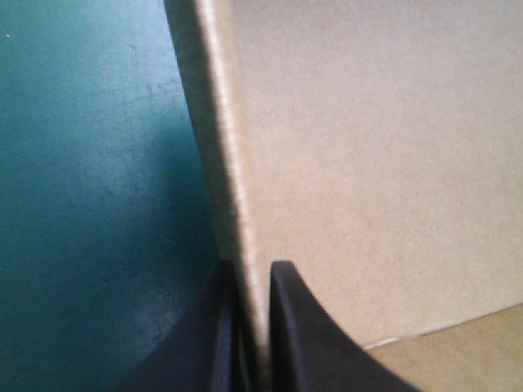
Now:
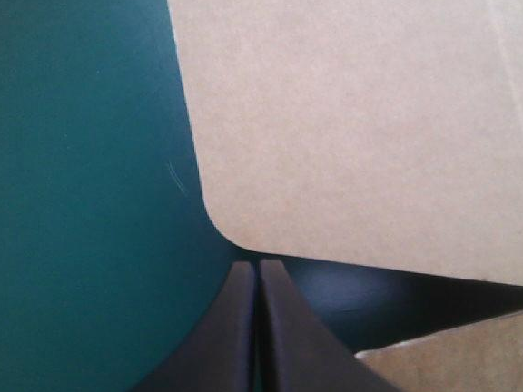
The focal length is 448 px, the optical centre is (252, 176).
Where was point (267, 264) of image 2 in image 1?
on the gripper
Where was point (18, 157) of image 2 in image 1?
out of view
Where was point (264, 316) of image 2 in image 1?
on the gripper
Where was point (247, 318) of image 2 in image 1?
on the gripper
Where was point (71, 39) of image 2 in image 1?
out of view
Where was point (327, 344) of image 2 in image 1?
on the gripper
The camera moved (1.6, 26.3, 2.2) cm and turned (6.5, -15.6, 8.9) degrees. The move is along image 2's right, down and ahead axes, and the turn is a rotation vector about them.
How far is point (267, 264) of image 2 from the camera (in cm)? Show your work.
Same point in image 1: it moves with the camera, so can't triangulate
Depth by eye ≈ 11.3 cm
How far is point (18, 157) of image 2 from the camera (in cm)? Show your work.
Same point in image 1: out of view, so can't triangulate
Depth by eye ≈ 22.7 cm
